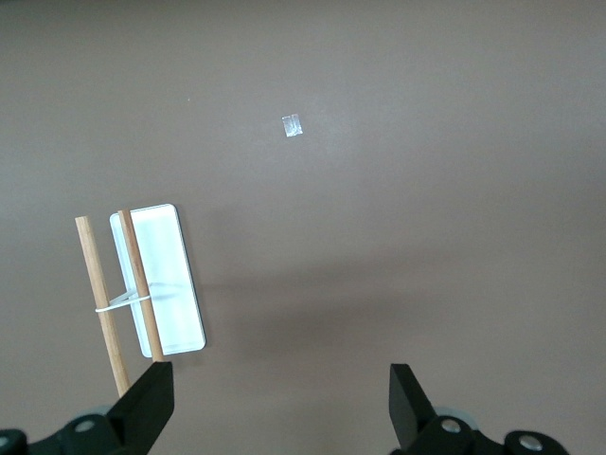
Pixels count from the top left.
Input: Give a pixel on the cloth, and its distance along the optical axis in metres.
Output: No cloth in view, so I can't say.
Input: How far away does the white tray sit from the point where this was shot? No need to be exact.
Output: 0.58 m
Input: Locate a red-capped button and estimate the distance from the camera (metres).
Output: I don't see a red-capped button.
Input: Tell me the distance from the camera to the spot at pixel (435, 253). No need to be exact.
Output: 0.57 m
